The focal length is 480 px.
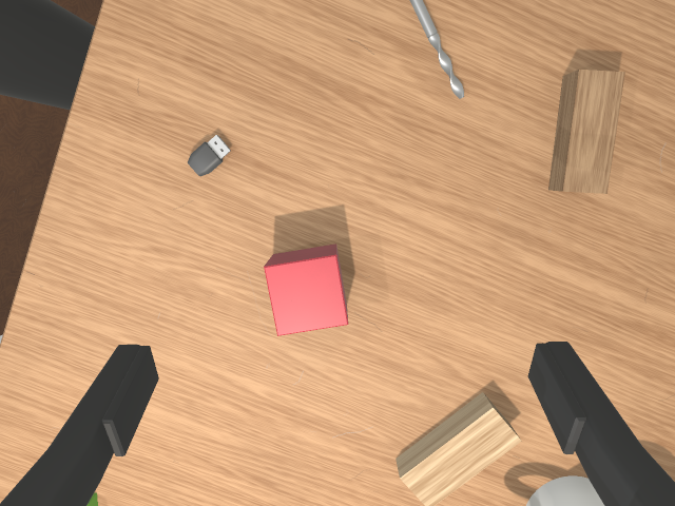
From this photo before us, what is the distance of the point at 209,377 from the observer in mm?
366

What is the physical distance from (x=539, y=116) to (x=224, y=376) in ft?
0.98

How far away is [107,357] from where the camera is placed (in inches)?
14.30

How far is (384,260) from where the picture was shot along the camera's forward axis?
0.35m

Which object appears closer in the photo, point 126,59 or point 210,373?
point 126,59

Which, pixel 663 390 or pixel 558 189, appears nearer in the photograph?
pixel 558 189

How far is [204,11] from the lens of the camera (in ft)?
1.05

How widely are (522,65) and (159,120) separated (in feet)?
0.83

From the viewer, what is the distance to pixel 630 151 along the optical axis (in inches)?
13.30

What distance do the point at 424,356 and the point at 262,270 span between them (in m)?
0.14

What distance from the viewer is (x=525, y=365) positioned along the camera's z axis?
36.5 cm

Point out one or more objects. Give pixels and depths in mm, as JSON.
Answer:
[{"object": "cube", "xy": [306, 290], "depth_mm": 306}, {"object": "block", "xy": [585, 131], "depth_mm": 314}, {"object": "plug", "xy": [208, 156], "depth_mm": 328}]

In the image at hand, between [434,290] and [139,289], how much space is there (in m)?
0.22

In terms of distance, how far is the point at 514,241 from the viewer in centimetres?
34.9

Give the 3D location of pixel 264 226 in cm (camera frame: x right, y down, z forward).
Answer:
(-5.3, -1.9, 34.6)

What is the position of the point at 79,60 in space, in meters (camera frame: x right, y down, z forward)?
(-0.227, -0.169, 0.422)

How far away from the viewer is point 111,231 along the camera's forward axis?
1.138ft

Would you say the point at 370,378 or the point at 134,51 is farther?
the point at 370,378
